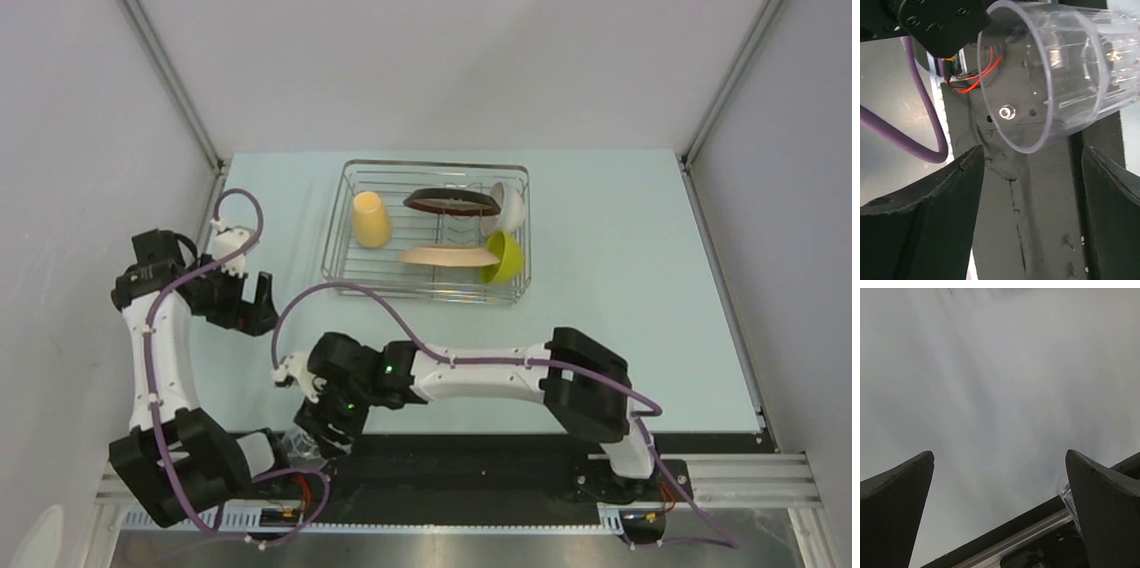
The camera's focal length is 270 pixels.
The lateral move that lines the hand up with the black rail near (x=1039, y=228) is 0.5 cm right.
